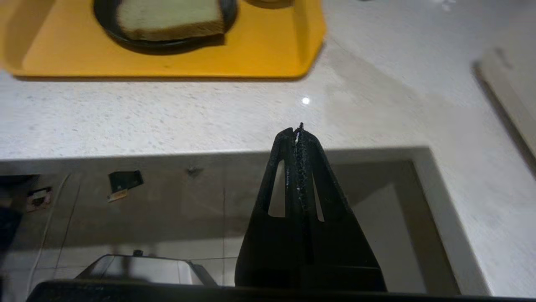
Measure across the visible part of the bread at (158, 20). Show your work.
Actual size ≈ 13.1 cm
Edges: (117, 20), (222, 20)
Size in pixels = 222 − 117 = 105 px
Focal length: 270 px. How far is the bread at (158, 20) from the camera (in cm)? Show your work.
Depth = focal length × actual size / size in pixels = 270 × 13.1 / 105 = 33.7 cm
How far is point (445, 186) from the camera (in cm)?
29.7
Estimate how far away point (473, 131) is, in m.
0.33
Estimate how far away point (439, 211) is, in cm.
30.7
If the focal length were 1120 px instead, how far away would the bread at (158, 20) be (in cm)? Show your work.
Depth = focal length × actual size / size in pixels = 1120 × 13.1 / 105 = 139.7 cm
